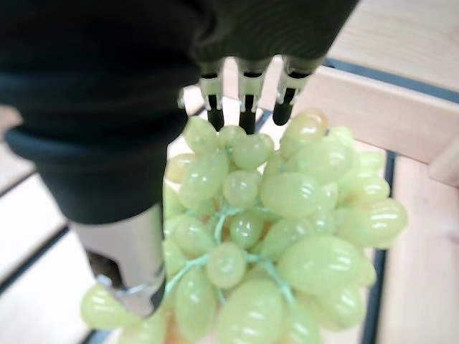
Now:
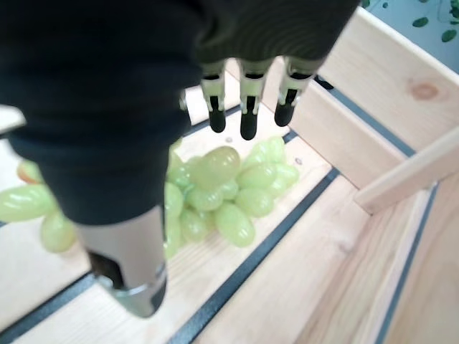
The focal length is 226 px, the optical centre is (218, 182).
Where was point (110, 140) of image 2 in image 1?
on the gripper
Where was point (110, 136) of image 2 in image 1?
on the gripper
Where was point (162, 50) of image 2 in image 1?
on the gripper
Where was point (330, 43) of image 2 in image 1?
on the gripper
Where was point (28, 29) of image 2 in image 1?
on the gripper
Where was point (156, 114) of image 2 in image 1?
on the gripper
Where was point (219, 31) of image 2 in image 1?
on the gripper
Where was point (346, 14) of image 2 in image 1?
on the gripper
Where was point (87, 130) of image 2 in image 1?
on the gripper
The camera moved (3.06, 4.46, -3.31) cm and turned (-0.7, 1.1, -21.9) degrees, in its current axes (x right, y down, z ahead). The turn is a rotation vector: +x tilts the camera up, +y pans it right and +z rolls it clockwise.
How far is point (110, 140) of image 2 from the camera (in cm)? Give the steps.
In image 1: it moves with the camera, so can't triangulate
Depth ≈ 4.8 cm
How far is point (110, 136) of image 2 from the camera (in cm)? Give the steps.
In image 1: it moves with the camera, so can't triangulate
Depth ≈ 4.8 cm
